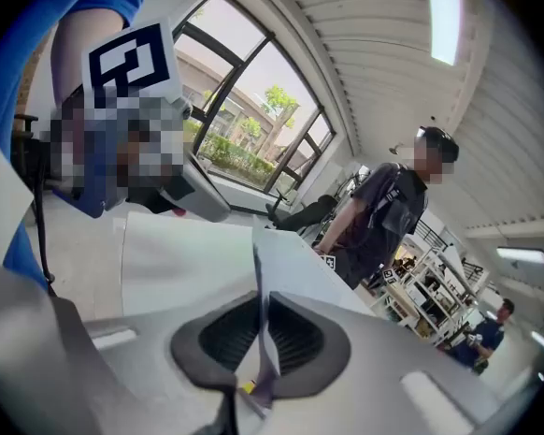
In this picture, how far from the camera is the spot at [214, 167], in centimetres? 207.2 cm
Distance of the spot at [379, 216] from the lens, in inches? 23.0 in
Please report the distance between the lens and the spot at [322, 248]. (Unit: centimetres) 64.3 cm
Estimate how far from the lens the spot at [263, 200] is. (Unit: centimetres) 282.5 cm
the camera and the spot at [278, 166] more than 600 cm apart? Nope
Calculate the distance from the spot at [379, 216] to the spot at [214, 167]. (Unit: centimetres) 219.7 cm
